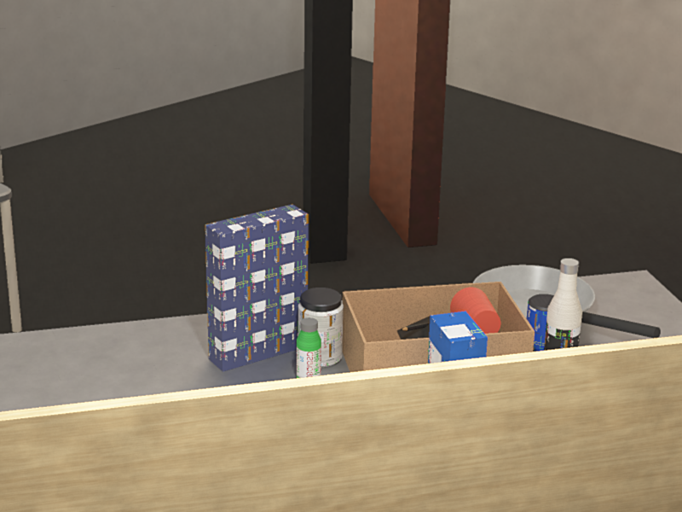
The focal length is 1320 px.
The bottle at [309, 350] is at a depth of 2.31 metres.
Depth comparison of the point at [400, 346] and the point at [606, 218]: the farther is the point at [606, 218].
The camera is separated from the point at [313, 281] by 4.41 metres.
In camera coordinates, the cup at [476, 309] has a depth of 2.33 metres.
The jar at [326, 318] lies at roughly 2.35 metres from the camera.
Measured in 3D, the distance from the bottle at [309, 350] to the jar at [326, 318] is 0.08 metres.
